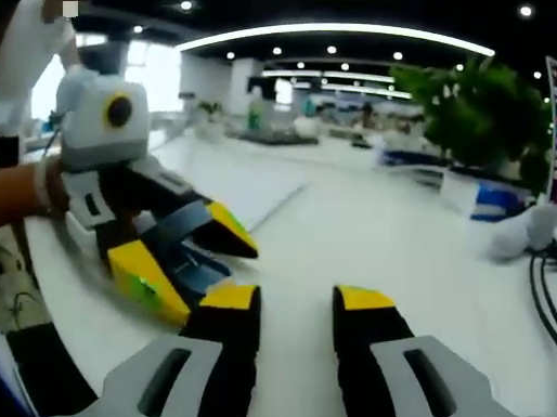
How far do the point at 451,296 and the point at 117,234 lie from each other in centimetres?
20.9

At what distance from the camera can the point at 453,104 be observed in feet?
0.834

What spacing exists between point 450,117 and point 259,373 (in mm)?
391

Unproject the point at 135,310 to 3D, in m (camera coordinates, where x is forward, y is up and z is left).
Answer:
(0.102, -0.059, 0.080)

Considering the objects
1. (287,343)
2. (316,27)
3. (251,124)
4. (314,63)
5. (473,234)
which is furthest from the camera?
(314,63)

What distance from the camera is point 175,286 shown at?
0.323ft

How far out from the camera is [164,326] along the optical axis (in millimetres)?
97

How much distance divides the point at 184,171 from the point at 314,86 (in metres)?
5.089

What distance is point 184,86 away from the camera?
4.550 m

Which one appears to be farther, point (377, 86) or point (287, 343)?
point (377, 86)

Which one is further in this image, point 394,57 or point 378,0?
point 394,57

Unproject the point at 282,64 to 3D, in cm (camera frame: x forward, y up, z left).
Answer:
(488.3, 353.6, -5.3)

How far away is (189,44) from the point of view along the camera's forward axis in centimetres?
396.9

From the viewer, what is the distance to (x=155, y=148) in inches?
22.23

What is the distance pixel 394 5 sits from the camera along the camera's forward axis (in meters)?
2.043

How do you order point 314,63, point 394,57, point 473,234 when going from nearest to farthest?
1. point 473,234
2. point 394,57
3. point 314,63

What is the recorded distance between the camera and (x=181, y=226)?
0.391ft

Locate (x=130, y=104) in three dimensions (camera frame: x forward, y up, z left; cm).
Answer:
(13.1, 7.2, 11.1)

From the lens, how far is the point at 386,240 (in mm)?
192

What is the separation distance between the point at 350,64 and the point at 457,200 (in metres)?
5.610

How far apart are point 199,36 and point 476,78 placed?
5331 millimetres

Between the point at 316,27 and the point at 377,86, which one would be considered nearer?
the point at 316,27

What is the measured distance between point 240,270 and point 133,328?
8.1 centimetres
